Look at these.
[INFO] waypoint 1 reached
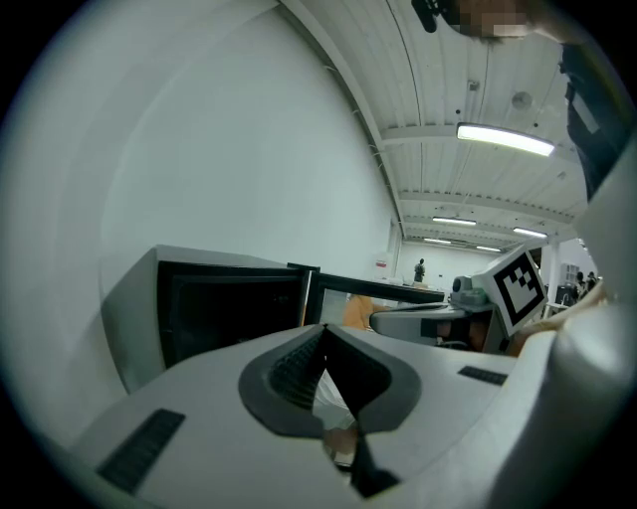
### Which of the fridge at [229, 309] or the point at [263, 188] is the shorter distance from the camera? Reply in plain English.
The fridge at [229, 309] is in front.

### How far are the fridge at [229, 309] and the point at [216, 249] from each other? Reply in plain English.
I get 9.5 inches.

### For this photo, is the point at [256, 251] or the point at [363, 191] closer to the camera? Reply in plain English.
The point at [256, 251].

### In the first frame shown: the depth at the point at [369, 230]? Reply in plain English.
Depth: 83.1 inches.

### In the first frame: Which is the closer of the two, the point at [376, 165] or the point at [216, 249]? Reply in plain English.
The point at [216, 249] sits closer.

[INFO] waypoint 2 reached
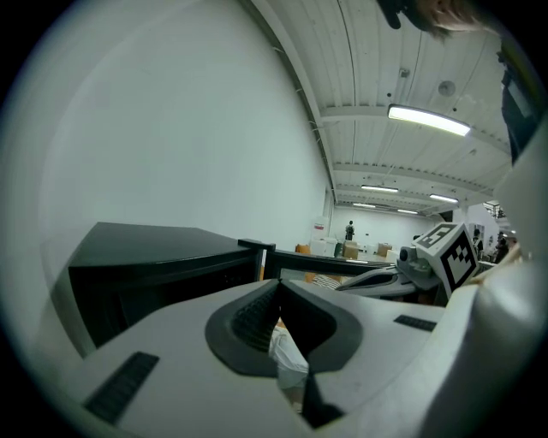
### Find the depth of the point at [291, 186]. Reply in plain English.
Somewhere near 54.8 inches.

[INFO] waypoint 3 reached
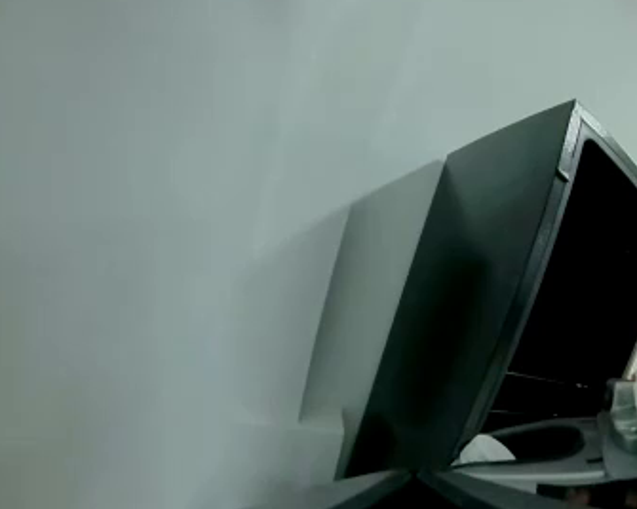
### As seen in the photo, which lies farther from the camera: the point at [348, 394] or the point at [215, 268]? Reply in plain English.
The point at [348, 394] lies farther out.

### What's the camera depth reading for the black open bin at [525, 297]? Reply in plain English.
Close to 10.7 inches.

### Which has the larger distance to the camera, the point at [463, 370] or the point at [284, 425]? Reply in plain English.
Farther: the point at [284, 425]

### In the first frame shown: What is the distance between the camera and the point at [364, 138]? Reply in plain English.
Somewhere near 64.8 inches.

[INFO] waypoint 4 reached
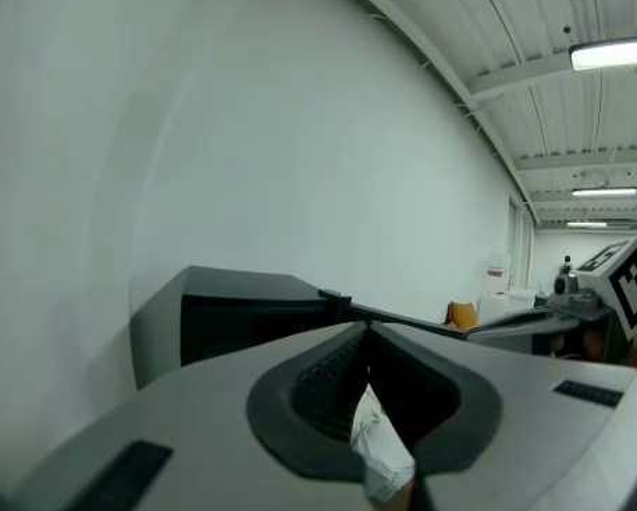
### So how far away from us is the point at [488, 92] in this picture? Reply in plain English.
Roughly 43.1 inches.

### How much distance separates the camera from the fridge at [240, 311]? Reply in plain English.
It's 17.7 inches away.

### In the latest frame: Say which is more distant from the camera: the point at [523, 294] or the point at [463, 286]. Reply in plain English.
The point at [523, 294] is farther.

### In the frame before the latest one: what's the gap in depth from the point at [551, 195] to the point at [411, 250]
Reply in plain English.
13.9 inches farther.

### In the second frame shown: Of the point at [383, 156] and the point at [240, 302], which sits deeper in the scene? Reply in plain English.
The point at [383, 156] is more distant.

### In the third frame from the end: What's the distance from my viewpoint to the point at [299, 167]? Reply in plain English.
Looks like 60.7 inches.

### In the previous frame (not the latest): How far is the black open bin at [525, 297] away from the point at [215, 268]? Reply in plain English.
It's about 19.2 inches.

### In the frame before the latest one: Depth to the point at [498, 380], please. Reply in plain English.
Around 10.8 inches.

